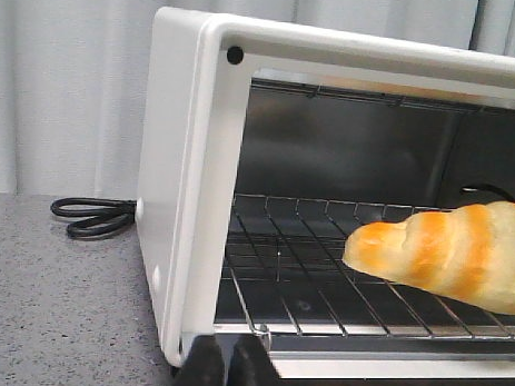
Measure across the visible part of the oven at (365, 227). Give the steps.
Actual span ≈ 16.6 cm
Edges: (351, 377), (383, 39)
Span in pixels = √((383 - 351)² + (377 - 39)²) = 340 px
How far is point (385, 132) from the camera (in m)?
0.528
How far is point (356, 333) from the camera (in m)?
0.311
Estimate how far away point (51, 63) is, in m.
0.559
